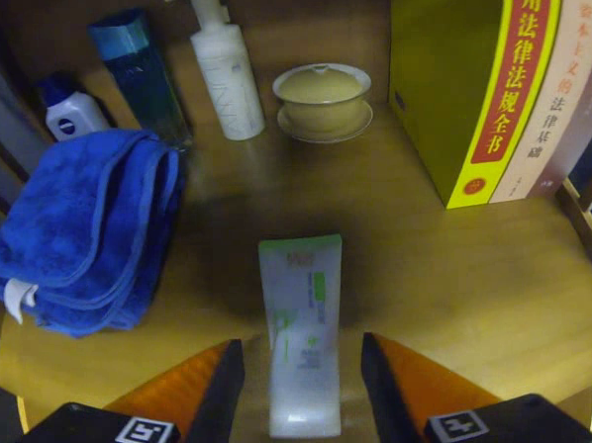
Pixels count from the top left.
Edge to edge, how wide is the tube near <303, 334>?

Measured across, the tube near <303, 334> comes to 41 mm.

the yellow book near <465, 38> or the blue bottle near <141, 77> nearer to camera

Looking at the yellow book near <465, 38> and the blue bottle near <141, 77>, the camera sits closer to the yellow book.

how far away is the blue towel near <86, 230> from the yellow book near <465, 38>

The actual distance between the yellow book near <465, 38> and the blue towel near <86, 230> is close to 275 mm.

